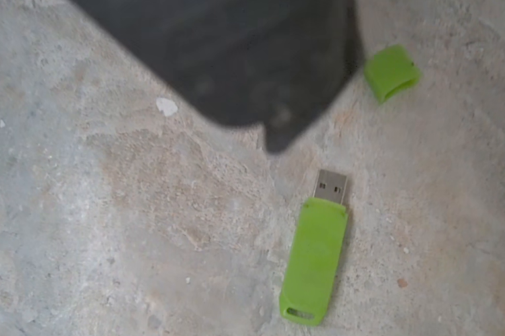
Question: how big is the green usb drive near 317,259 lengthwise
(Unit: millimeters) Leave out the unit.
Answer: 58

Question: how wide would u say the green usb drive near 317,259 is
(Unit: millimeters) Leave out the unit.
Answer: 18

